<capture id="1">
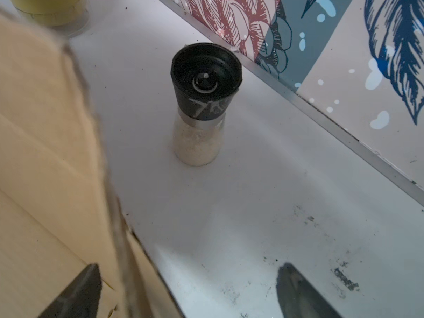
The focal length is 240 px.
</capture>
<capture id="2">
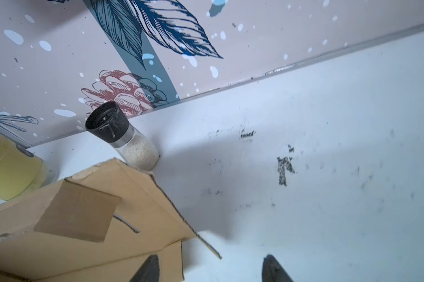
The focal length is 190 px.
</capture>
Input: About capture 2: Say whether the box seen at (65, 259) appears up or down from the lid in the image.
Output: down
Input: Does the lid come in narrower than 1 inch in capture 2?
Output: No
